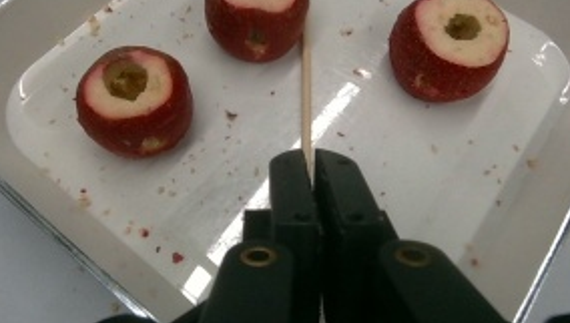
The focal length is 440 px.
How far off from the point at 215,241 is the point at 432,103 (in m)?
0.075

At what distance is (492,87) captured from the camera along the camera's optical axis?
0.442 feet

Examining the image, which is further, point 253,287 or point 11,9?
point 11,9

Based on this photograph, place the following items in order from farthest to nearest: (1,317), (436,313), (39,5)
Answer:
(39,5) → (1,317) → (436,313)

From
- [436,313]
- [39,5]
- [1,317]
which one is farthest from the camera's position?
[39,5]

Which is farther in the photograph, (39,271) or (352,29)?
(352,29)

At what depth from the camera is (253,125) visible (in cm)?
12.3

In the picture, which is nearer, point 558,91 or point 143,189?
point 143,189

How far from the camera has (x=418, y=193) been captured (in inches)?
4.66

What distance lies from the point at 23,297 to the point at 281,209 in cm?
7.2

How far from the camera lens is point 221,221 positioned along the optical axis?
0.364 ft

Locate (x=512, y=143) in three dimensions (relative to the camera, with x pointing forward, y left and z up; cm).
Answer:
(12.7, -6.5, 0.5)

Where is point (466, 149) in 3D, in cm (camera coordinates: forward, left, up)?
(12.5, -5.1, 0.3)

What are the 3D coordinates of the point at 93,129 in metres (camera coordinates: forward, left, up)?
(0.104, 0.047, 0.008)

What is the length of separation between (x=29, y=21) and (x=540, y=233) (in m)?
0.148

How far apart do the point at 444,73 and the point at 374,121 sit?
0.074ft

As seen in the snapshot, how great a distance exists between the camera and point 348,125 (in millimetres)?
125

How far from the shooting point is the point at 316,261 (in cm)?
7.6

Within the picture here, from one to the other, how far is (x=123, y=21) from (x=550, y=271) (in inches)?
5.59

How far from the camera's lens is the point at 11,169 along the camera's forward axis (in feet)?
0.341

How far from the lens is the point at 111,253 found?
102 millimetres

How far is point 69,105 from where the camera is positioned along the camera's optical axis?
0.122 m
